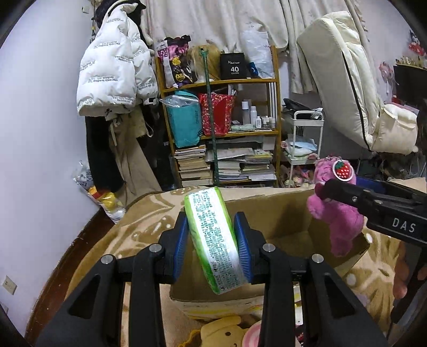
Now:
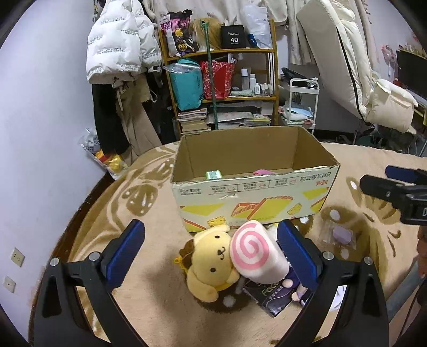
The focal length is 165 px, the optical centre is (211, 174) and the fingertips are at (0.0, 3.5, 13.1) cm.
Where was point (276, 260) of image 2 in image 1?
out of view
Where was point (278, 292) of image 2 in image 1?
out of view
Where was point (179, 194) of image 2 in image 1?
[182, 306]
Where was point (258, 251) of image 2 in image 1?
out of view
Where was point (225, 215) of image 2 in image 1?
[236, 311]
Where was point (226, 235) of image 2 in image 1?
[238, 329]
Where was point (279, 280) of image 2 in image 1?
out of view
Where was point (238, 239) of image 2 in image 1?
[251, 340]
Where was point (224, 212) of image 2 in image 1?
[235, 311]
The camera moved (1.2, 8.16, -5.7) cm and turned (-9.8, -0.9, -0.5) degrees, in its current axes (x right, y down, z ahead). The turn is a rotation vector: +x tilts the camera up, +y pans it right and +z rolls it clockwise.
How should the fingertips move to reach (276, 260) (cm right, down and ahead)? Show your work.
Match in image 1: out of view, so can't triangulate
Estimated depth ≈ 14.4 cm
Right of the camera ≈ 6.8 cm
Down from the camera ≈ 9.0 cm
From the fingertips = (right, down, depth) - fingertips = (6.8, 9.0, 14.4) - (0.0, 3.5, 13.1) = (6.8, 5.5, 1.3) cm
Is that point where the fingertips would close? no
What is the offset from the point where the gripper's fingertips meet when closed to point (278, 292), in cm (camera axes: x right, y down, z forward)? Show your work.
Match in image 1: out of view, so can't triangulate
Estimated depth ≈ 15.6 cm
Right of the camera ≈ 8.5 cm
Down from the camera ≈ 14.9 cm
From the fingertips = (right, down, depth) - fingertips = (8.5, 14.9, 15.6) - (0.0, 3.5, 13.1) = (8.5, 11.4, 2.5) cm
Is that point where the fingertips would close? no
